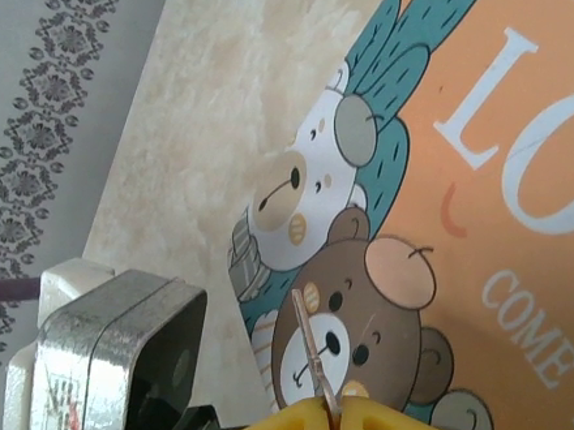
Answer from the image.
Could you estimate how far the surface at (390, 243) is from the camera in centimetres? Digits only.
11.4
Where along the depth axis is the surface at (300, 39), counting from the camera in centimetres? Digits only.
31.9
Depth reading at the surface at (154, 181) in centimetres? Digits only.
47.3
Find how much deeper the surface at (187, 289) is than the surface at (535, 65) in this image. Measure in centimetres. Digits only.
4.9
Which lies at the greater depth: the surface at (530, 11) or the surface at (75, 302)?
surface at (75, 302)
